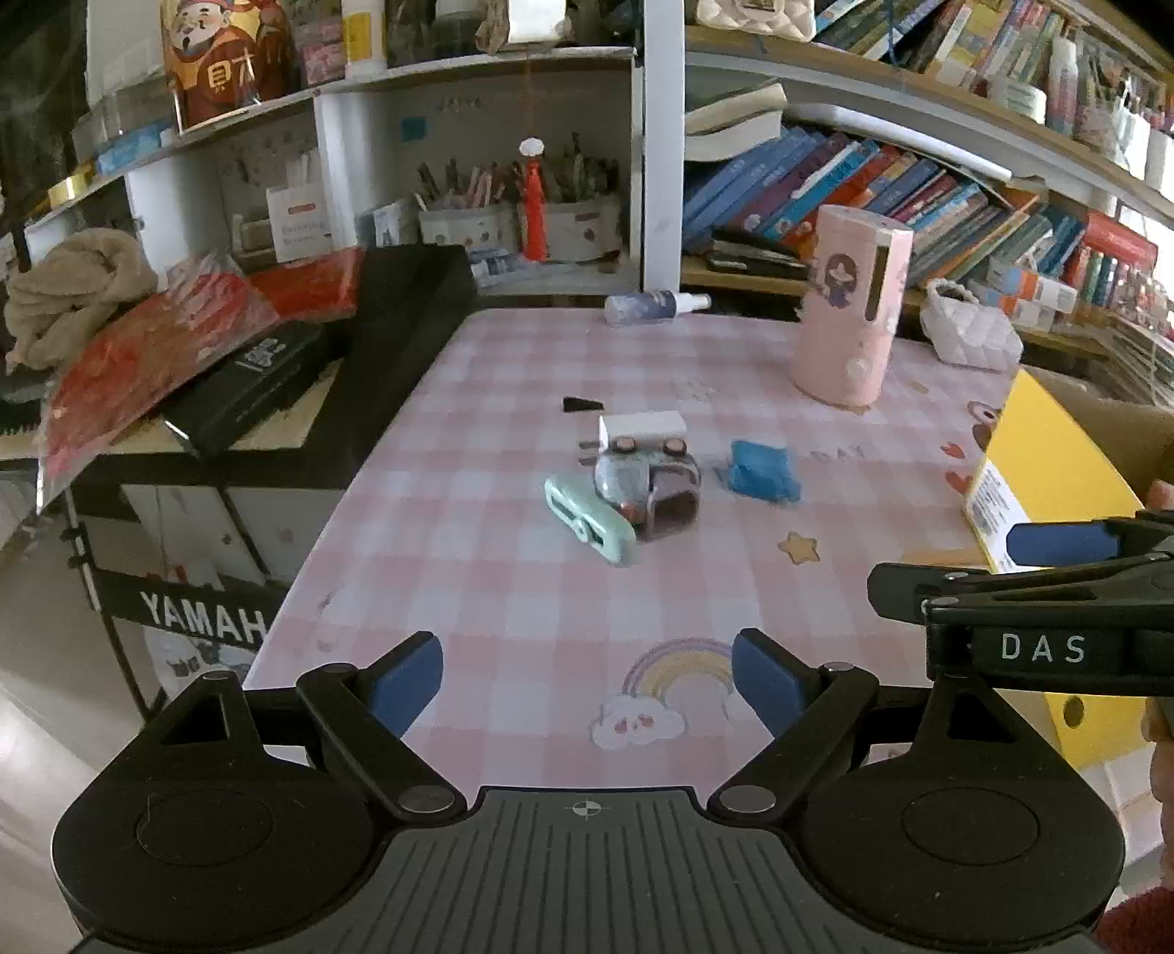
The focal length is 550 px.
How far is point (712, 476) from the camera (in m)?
0.37
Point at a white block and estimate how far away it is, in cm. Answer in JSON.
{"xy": [642, 423], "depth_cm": 34.0}
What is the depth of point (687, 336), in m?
0.54
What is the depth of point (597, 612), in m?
0.28
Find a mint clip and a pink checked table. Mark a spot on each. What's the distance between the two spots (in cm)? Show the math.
Mint clip: pixel (590, 520), depth: about 30.4 cm
Pink checked table: pixel (513, 586), depth: about 29.7 cm
Difference across the image: about 5.5 cm
Depth difference = 30.4 - 29.7 = 0.7 cm
Straight-line distance = sqrt(difference across the image^2 + depth difference^2) = sqrt(5.5^2 + 0.7^2) = 5.5 cm
